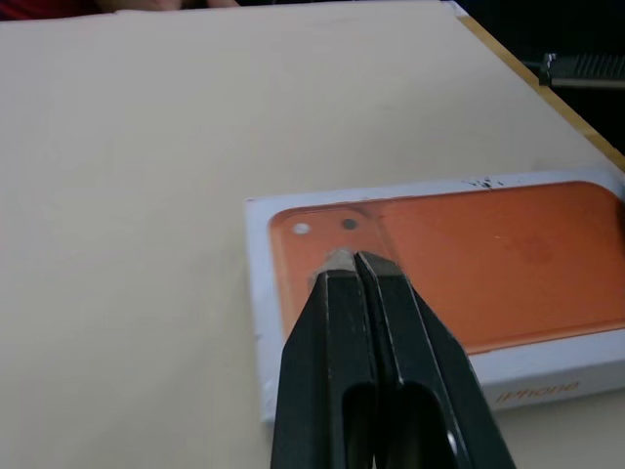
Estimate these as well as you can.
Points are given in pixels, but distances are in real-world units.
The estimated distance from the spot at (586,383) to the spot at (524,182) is 8.2 centimetres.
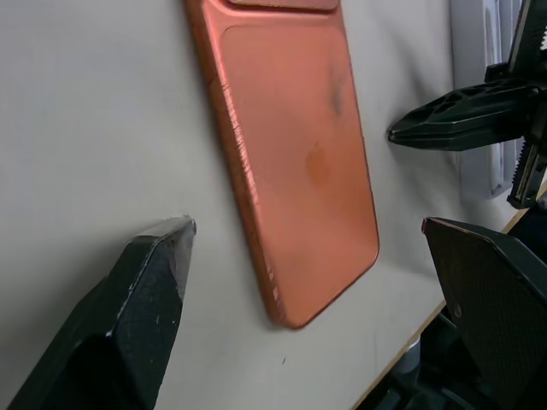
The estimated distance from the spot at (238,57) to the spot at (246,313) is 8.9 centimetres.
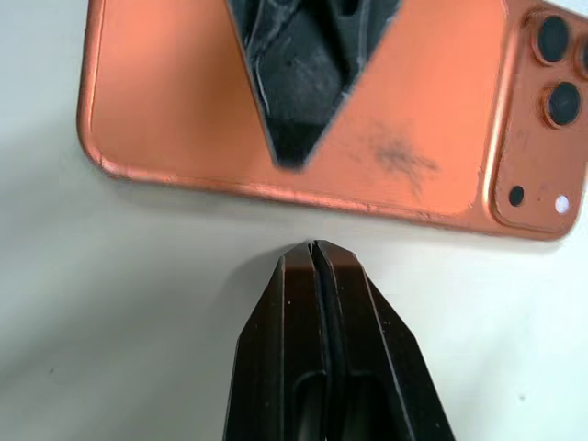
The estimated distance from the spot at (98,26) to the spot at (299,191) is 5.9 centimetres.
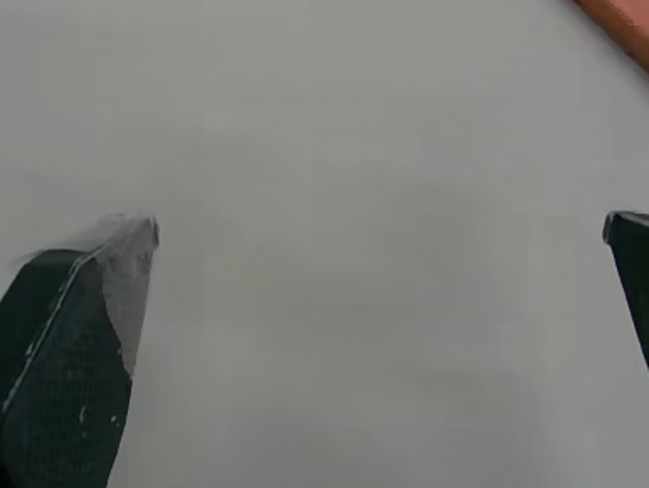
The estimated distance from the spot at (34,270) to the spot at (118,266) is 1.4 centimetres.
